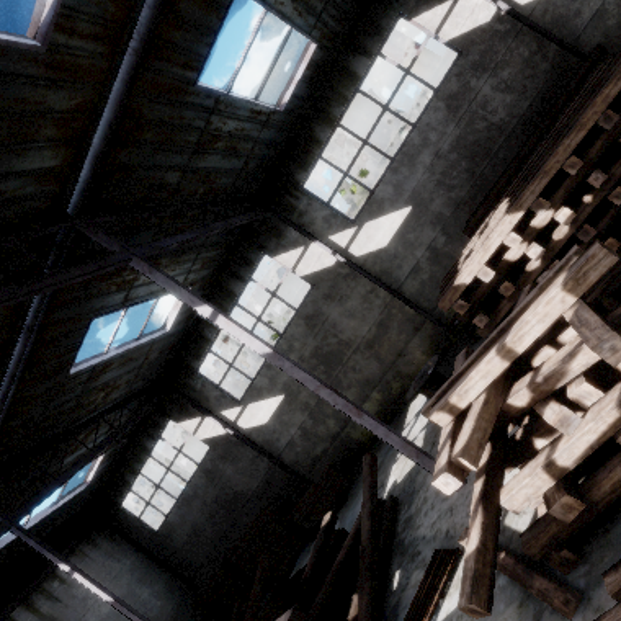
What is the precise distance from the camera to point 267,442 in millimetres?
19687

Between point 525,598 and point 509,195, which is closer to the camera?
point 525,598

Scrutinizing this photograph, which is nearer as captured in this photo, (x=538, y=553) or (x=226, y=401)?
(x=538, y=553)

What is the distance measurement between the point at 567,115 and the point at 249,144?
7782mm

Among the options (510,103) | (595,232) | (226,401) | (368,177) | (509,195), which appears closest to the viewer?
(595,232)

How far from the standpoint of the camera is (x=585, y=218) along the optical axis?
9173 mm

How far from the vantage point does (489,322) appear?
1012 centimetres

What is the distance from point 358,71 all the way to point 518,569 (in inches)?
535

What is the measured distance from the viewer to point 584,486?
528 cm

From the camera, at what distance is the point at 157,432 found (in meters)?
20.9

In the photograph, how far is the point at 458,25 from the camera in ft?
46.6

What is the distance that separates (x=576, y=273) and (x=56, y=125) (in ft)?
24.3

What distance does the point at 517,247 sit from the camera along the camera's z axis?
9659mm

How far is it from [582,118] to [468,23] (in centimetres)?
708

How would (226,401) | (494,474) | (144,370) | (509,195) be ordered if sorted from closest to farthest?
(494,474) → (509,195) → (144,370) → (226,401)

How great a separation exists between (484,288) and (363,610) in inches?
239

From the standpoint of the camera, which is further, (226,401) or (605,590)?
(226,401)

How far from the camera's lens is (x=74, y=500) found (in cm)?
2052

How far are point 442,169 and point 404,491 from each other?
909cm

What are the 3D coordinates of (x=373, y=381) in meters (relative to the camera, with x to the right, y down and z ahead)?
(2.14, 2.43, 17.85)

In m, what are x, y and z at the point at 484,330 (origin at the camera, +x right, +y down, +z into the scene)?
(3.39, 0.40, 10.19)

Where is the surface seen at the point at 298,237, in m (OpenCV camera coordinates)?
(-0.41, -2.37, 17.08)

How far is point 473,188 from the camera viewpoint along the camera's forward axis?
50.1 feet
